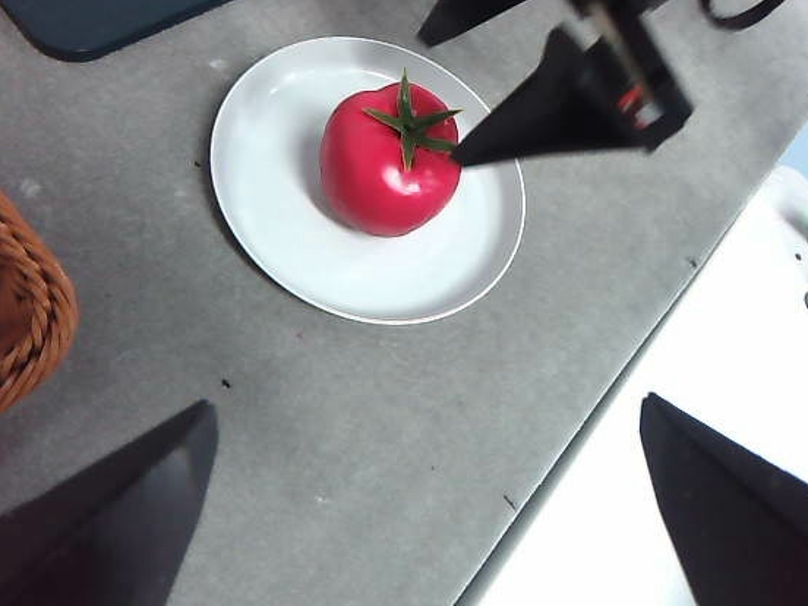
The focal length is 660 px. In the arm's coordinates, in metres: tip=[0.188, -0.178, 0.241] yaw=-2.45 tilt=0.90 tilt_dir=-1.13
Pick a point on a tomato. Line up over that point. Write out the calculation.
Tomato: at (388, 170)
Spot straight below the gripper: (294, 541)
Offset right in the picture: about 0.023 m
Offset up in the picture: about 0.169 m
Picture right, in the arm's axes = (cos(yaw), sin(yaw)) = (cos(-2.45), sin(-2.45)) = (-0.770, -0.638)
Picture up, in the arm's axes = (-sin(yaw), cos(yaw)) = (0.638, -0.770)
Move = offset right * picture right + offset up * picture up = 0.023 * (-0.770, -0.638) + 0.169 * (0.638, -0.770) = (0.090, -0.145) m
Target = tip + move = (0.188, -0.178) + (0.090, -0.145) = (0.278, -0.323) m
Length of the move = sqrt(0.090^2 + (-0.145)^2) = 0.171 m
Lined up before the move (within 0.02 m)? 0.171 >= 0.02, so no
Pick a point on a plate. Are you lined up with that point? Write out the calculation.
Plate: at (422, 275)
Spot straight below the gripper: (294, 541)
Offset right in the picture: about 0.058 m
Offset up in the picture: about 0.141 m
Picture right, in the arm's axes = (cos(yaw), sin(yaw)) = (cos(-2.45), sin(-2.45)) = (-0.770, -0.638)
Picture up, in the arm's axes = (-sin(yaw), cos(yaw)) = (0.638, -0.770)
Move = offset right * picture right + offset up * picture up = 0.058 * (-0.770, -0.638) + 0.141 * (0.638, -0.770) = (0.045, -0.146) m
Target = tip + move = (0.188, -0.178) + (0.045, -0.146) = (0.233, -0.324) m
Length of the move = sqrt(0.045^2 + (-0.146)^2) = 0.153 m
Lined up (within 0.02 m)? 0.153 >= 0.02, so no
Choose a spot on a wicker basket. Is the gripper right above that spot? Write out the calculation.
Wicker basket: at (15, 312)
Spot straight below the gripper: (294, 541)
Offset right in the picture: about -0.121 m
Offset up in the picture: about 0.073 m
Picture right, in the arm's axes = (cos(yaw), sin(yaw)) = (cos(-2.45), sin(-2.45)) = (-0.770, -0.638)
Picture up, in the arm's axes = (-sin(yaw), cos(yaw)) = (0.638, -0.770)
Move = offset right * picture right + offset up * picture up = -0.121 * (-0.770, -0.638) + 0.073 * (0.638, -0.770) = (0.140, 0.021) m
Target = tip + move = (0.188, -0.178) + (0.140, 0.021) = (0.328, -0.157) m
Length of the move = sqrt(0.140^2 + 0.021^2) = 0.142 m
Lined up (within 0.02 m)? 0.142 >= 0.02, so no
